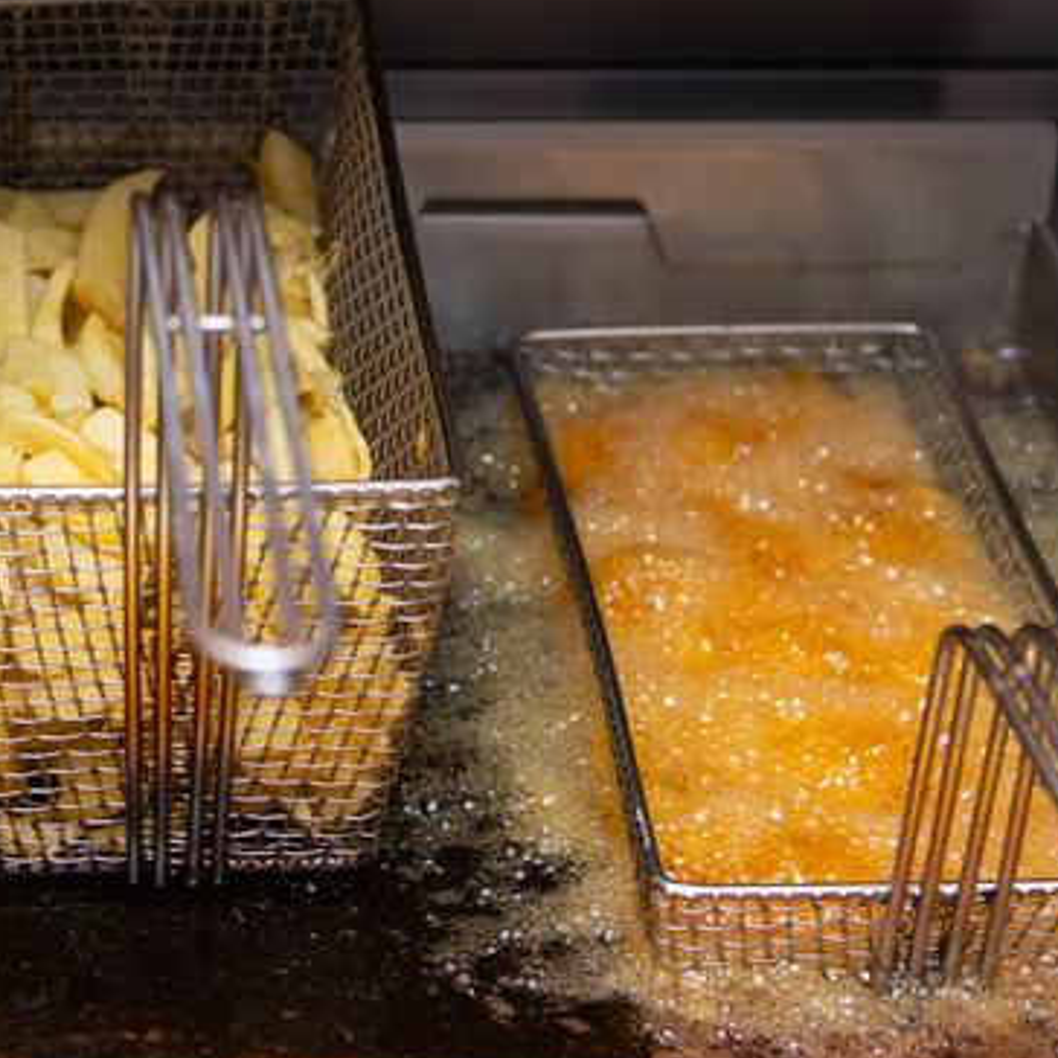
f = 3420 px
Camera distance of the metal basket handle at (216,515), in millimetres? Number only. 888
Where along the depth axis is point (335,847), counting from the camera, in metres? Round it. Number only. 1.05
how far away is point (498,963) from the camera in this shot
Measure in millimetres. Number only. 1025
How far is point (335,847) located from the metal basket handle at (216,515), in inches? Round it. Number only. 8
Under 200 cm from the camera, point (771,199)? yes
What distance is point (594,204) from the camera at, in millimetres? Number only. 1243
